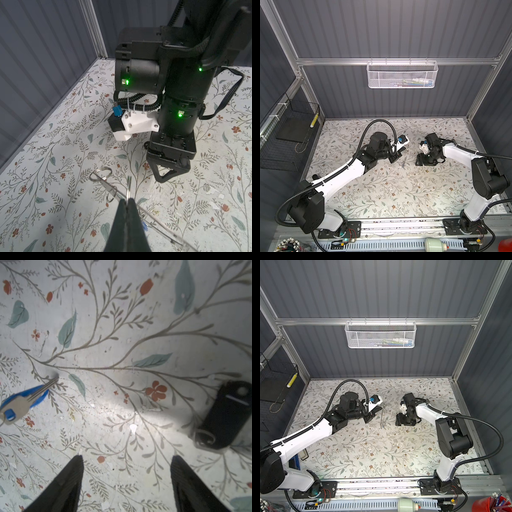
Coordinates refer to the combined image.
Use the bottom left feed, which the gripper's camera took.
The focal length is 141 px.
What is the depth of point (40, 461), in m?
0.19
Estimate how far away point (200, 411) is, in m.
0.10
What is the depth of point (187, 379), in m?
0.10
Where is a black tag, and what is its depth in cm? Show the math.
Position in the image: (227, 414)
Opposite edges: (209, 449), (247, 381)
Size in the image = √((247 − 209)² + (449 − 381)²) = 78 px
Physical size ≈ 5.1 cm
Distance = focal length × physical size / size in the image = 141 × 5.1 / 78 = 9.2 cm
